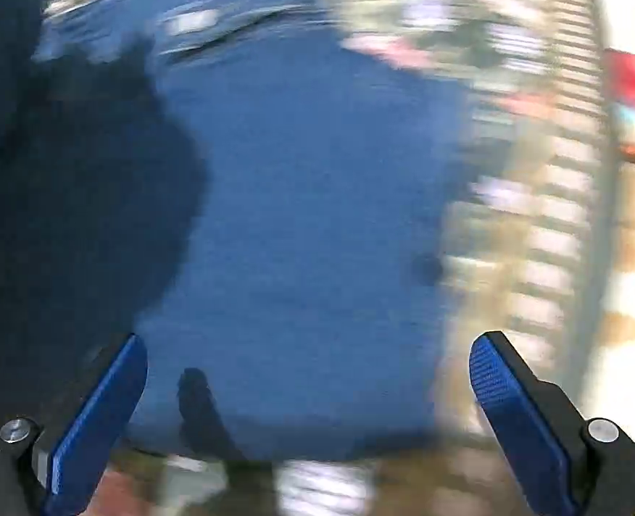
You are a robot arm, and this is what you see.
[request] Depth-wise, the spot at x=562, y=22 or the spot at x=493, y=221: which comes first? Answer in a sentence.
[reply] Out of the spot at x=562, y=22 and the spot at x=493, y=221, closest to the camera is the spot at x=493, y=221.
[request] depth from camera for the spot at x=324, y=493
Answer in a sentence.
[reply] The camera is separated from the spot at x=324, y=493 by 150 mm.
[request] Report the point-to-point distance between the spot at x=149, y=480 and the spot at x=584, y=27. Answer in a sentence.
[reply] The actual distance between the spot at x=149, y=480 and the spot at x=584, y=27 is close to 398 mm.
